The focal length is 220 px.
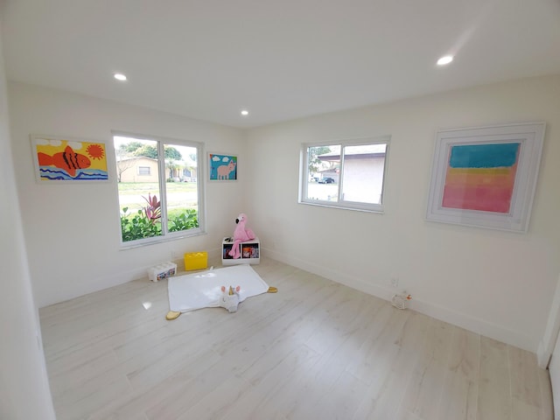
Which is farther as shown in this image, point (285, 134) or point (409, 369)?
point (285, 134)

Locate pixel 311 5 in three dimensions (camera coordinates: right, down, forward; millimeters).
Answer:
(160, -1049, 1145)

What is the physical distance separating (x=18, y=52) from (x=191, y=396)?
8.94ft

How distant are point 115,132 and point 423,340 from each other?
4078mm

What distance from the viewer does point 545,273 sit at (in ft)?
6.17

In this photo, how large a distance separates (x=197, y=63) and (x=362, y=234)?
99.0 inches

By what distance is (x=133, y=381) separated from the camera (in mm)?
1606

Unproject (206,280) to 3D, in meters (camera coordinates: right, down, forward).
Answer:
(-1.02, 0.97, 3.08)

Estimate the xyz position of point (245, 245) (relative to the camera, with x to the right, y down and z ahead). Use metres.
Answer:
(-0.58, 0.60, 3.76)

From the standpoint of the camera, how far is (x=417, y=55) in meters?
1.57

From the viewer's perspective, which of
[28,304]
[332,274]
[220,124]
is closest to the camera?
[28,304]

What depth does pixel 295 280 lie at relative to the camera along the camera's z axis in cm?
319

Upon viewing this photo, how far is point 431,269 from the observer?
94.5 inches

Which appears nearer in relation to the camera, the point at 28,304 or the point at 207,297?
the point at 28,304

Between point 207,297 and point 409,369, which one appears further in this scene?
point 207,297

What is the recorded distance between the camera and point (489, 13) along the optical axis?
45.5 inches

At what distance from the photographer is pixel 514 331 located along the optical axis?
6.66 feet

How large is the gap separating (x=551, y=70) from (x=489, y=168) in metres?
0.78

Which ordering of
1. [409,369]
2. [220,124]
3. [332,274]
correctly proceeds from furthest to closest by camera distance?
1. [220,124]
2. [332,274]
3. [409,369]

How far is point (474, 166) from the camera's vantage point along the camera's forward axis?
82.4 inches

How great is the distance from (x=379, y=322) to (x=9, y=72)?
411 centimetres

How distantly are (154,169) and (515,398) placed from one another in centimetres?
430

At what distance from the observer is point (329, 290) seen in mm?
2922
